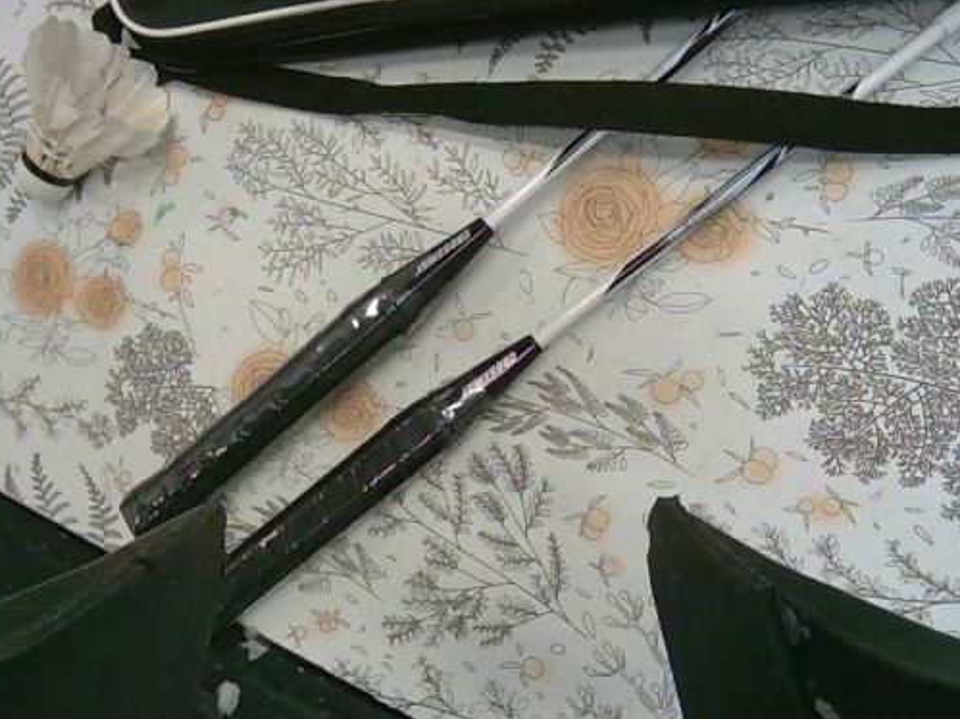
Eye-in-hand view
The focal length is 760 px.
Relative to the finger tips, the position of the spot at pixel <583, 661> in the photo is lower.
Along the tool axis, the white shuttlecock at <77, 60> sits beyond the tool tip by 279 millimetres.
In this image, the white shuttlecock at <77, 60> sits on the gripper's left.
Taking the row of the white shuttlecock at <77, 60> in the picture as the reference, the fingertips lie below it.
